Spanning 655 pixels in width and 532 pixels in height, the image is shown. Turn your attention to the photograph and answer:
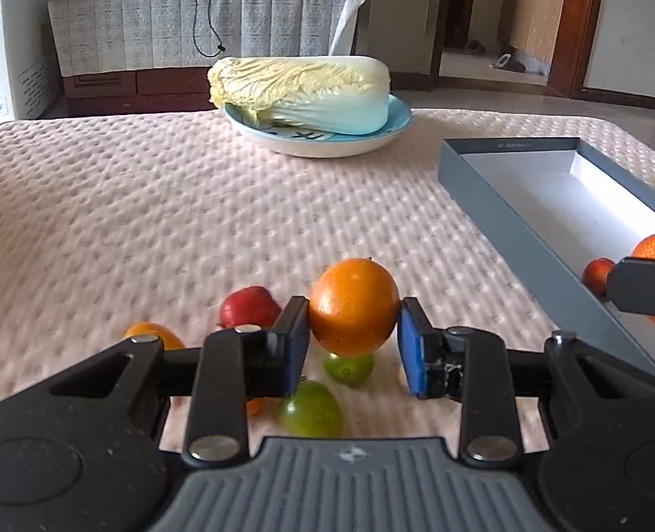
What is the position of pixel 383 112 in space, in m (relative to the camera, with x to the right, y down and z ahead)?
(0.057, -0.157, 0.461)

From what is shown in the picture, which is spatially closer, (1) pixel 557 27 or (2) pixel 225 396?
(2) pixel 225 396

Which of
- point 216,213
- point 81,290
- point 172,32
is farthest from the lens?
point 172,32

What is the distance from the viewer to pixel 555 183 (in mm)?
433

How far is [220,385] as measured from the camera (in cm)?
8.4

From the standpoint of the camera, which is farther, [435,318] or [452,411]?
[435,318]

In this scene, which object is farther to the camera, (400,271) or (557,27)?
(557,27)

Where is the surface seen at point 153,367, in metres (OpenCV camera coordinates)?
(-0.036, 0.022, 0.093)

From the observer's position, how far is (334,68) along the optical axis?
446mm

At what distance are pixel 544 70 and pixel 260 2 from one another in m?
2.15

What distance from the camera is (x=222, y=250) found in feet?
1.07

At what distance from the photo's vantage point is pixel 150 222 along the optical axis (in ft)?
1.14

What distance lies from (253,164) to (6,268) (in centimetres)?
24.6

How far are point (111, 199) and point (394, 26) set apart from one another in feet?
6.59

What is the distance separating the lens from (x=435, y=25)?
201.9 cm

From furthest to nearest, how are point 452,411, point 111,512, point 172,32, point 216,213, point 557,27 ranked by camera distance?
point 557,27, point 172,32, point 216,213, point 452,411, point 111,512

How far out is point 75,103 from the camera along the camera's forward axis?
1632 millimetres

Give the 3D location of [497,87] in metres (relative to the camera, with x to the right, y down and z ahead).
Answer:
(0.988, -1.017, 2.454)

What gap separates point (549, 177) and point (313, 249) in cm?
27.3

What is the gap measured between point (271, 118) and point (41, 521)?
46.9 cm

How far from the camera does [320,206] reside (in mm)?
383

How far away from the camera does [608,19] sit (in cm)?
209.5

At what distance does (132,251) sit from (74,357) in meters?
0.10
